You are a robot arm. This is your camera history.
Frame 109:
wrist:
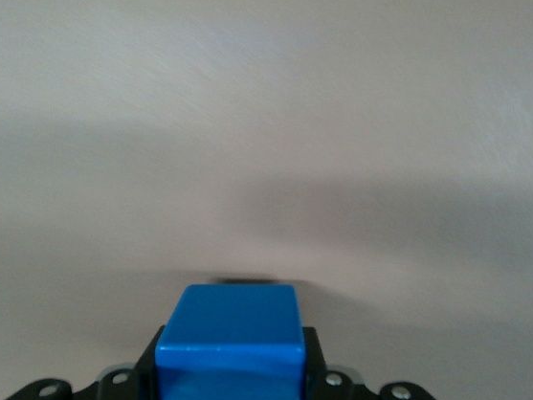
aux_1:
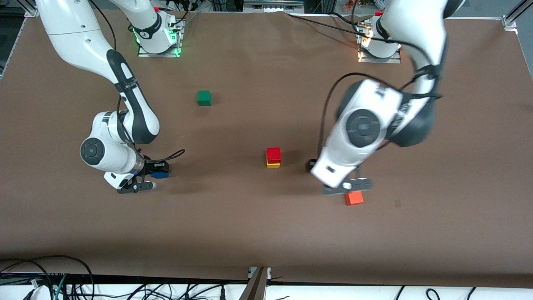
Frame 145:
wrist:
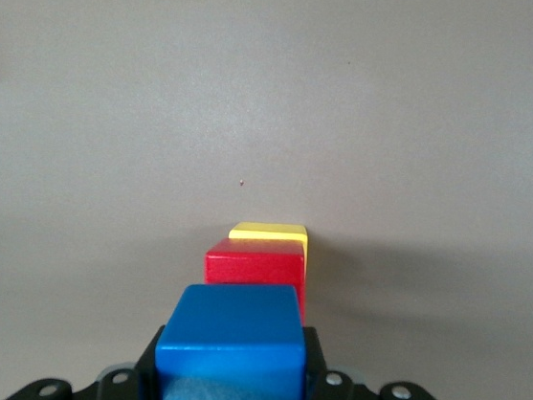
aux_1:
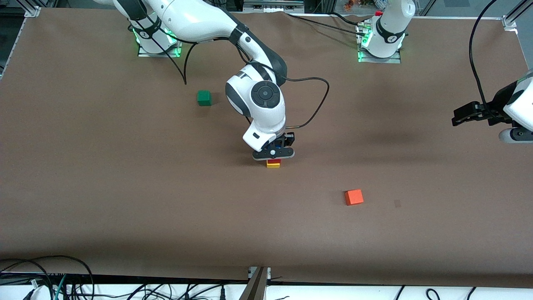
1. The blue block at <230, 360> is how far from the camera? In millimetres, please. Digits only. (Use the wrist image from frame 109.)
123
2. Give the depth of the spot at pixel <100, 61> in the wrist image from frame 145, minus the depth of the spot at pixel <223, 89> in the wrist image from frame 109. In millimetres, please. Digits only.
112
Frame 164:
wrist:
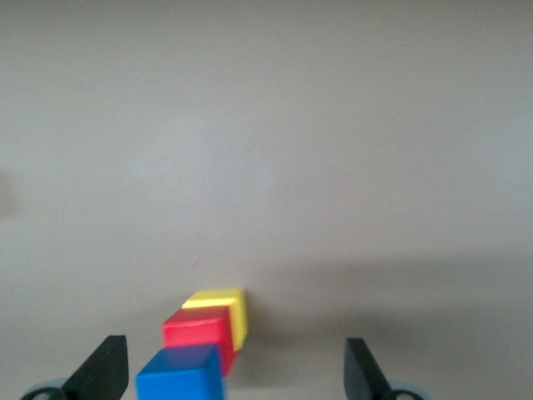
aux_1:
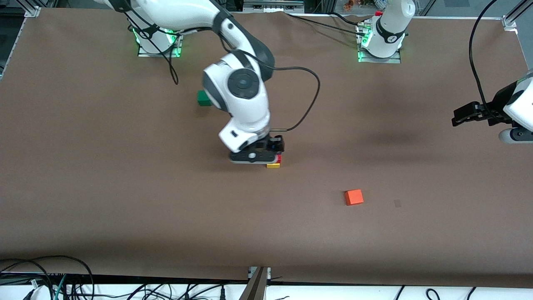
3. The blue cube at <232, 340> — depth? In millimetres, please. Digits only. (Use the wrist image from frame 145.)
123
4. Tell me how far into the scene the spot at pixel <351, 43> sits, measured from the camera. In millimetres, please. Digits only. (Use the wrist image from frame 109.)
157
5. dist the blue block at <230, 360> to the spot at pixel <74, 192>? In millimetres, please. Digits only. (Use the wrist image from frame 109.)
116
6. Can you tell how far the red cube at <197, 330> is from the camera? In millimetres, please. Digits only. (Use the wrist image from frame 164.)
287
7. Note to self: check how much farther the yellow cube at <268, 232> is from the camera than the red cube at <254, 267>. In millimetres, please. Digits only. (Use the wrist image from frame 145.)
56
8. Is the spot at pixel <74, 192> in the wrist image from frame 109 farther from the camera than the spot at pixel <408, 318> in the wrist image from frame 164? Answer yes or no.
no
